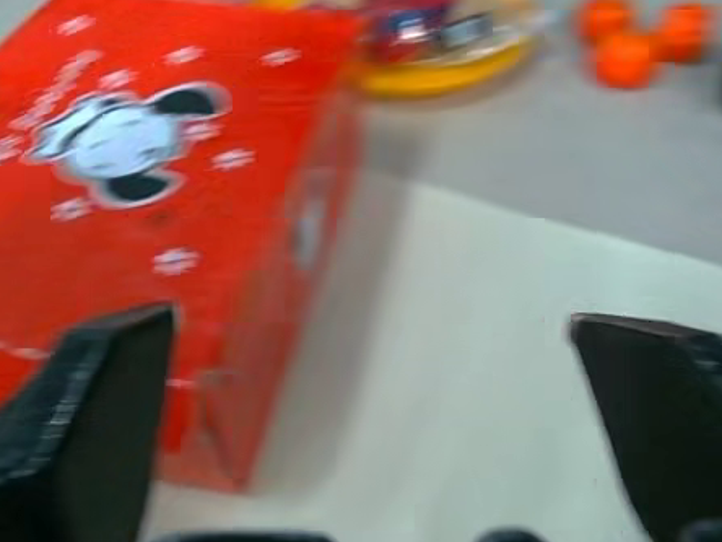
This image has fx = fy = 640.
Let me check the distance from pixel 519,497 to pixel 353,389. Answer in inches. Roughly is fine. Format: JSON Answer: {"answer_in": 3}
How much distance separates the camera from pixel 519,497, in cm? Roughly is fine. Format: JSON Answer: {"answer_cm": 21}
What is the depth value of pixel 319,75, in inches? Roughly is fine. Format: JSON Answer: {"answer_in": 10}
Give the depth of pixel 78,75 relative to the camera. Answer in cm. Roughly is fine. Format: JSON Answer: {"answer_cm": 25}
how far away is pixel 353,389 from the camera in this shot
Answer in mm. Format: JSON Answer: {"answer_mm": 249}
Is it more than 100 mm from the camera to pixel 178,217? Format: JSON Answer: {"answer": true}
